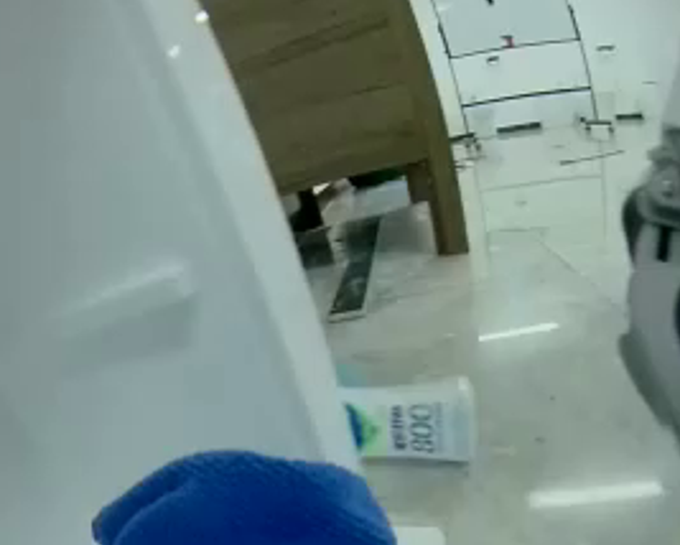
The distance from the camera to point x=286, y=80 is 29 inches.
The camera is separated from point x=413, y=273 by 30 inches.
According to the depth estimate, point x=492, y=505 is 10 inches from the camera.
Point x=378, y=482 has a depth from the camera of 11 inches.
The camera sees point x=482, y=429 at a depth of 13 inches.
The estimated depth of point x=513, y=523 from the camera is 9 inches.
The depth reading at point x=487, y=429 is 13 inches.
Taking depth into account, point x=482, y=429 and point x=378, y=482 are 4 inches apart.
